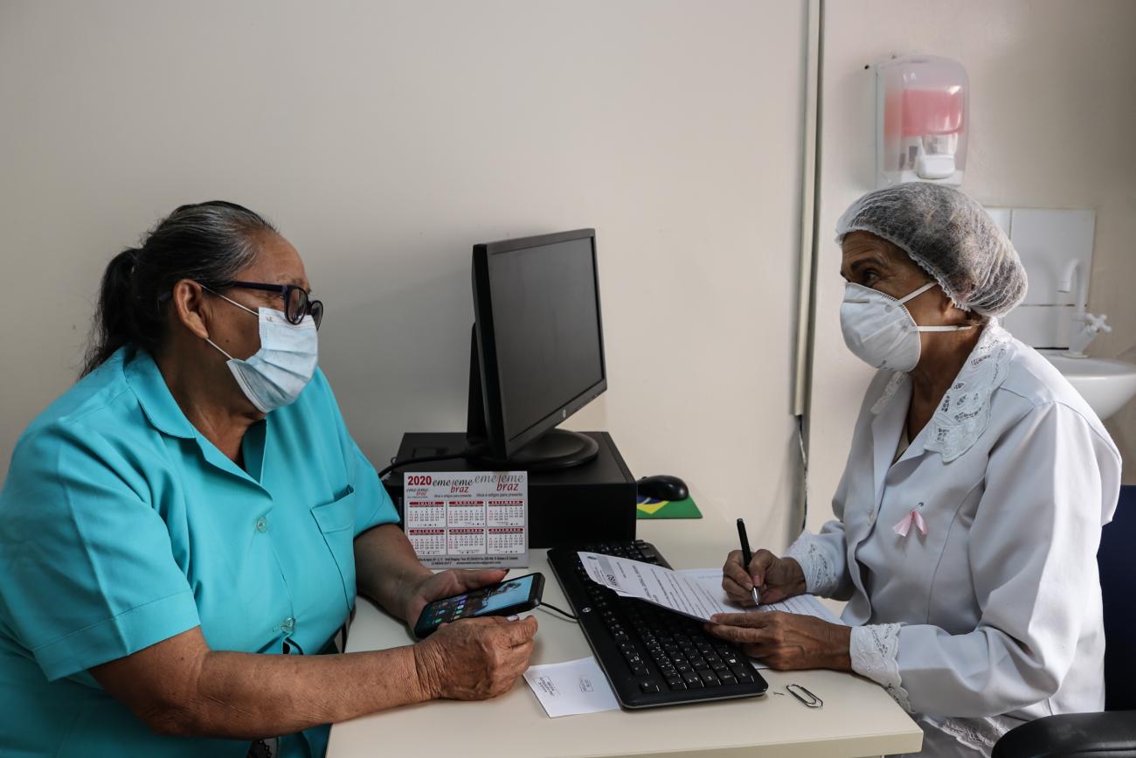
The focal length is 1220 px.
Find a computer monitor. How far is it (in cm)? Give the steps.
Position in the image: (534, 349)
Edge pixels: (525, 467), (543, 235)
Span in pixels = √((543 - 525)² + (467 - 235)²) = 233 px
Real span ≈ 28.9 cm
Depth = focal length × real span / span in pixels = 1220 × 28.9 / 233 = 151.3 cm
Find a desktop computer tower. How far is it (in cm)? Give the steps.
Position in the image: (549, 491)
Edge pixels: (397, 457), (633, 511)
Span in pixels = √((633 - 397)² + (511 - 457)²) = 242 px
Real span ≈ 29.8 cm
Depth = focal length × real span / span in pixels = 1220 × 29.8 / 242 = 150.2 cm
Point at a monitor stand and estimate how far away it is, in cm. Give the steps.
Position in the image: (546, 454)
Edge pixels: (470, 462), (598, 444)
Span in pixels = √((598 - 470)² + (462 - 444)²) = 129 px
Real span ≈ 16.6 cm
Depth = focal length × real span / span in pixels = 1220 × 16.6 / 129 = 157.0 cm
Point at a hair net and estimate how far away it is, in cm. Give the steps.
Position in the image: (945, 243)
Edge pixels: (863, 196), (1025, 294)
Span in pixels = √((1025 - 863)² + (294 - 196)²) = 189 px
Real span ≈ 19.8 cm
Depth = focal length × real span / span in pixels = 1220 × 19.8 / 189 = 127.8 cm
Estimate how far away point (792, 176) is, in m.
1.820
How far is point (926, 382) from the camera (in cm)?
135.5
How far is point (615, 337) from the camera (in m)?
1.820
